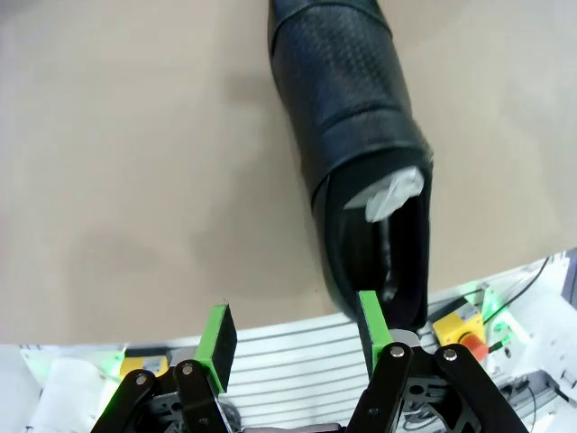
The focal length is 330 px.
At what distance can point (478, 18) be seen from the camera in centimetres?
21.3

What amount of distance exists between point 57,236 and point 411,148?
280mm

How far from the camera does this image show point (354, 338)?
477 mm

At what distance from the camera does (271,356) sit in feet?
1.539

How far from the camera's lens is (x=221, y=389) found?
104mm

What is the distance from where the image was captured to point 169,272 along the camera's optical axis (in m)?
0.257

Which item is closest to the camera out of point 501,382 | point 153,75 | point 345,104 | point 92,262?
point 345,104

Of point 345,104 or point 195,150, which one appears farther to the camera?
point 195,150

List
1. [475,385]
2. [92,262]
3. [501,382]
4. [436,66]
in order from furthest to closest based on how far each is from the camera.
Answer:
[501,382] > [92,262] > [436,66] > [475,385]

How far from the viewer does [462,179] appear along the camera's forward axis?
0.859 feet

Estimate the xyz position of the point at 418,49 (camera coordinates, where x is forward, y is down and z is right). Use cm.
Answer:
(22.0, -13.6, 10.1)

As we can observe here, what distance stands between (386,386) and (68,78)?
277 millimetres

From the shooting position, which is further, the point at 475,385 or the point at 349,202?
the point at 349,202

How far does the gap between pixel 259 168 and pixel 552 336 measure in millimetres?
505

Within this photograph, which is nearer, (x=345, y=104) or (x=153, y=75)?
(x=345, y=104)

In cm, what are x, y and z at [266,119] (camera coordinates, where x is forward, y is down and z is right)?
(22.7, -7.3, -1.7)

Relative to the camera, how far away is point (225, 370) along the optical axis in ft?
0.375

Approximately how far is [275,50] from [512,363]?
63.1 centimetres

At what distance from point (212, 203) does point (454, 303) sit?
42.6 cm

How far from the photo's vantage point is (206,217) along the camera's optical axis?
246 millimetres

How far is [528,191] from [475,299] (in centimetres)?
26.3

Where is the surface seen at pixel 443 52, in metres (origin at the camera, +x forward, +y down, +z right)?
(0.222, -0.138, 0.124)

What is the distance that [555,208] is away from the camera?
0.949 ft
